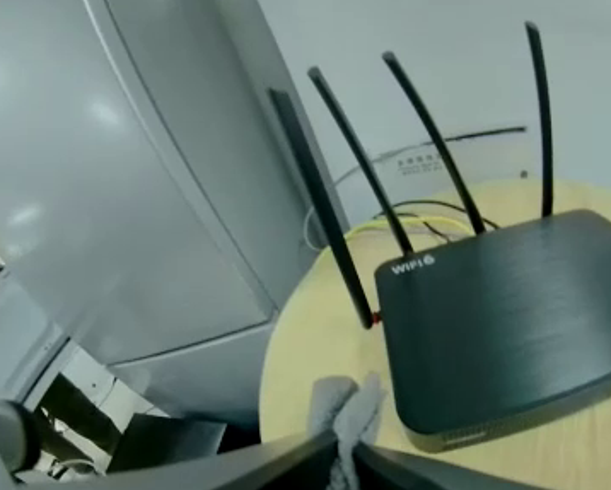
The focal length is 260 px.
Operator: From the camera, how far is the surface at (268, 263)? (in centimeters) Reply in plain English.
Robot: Its depth is about 46.3 cm.
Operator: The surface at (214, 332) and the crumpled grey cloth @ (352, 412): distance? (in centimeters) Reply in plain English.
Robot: It comes to 35.9 cm.
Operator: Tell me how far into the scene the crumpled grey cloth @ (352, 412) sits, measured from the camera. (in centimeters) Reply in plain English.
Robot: 9.6 cm.
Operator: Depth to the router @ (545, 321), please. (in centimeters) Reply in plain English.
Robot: 11.9 cm or so.
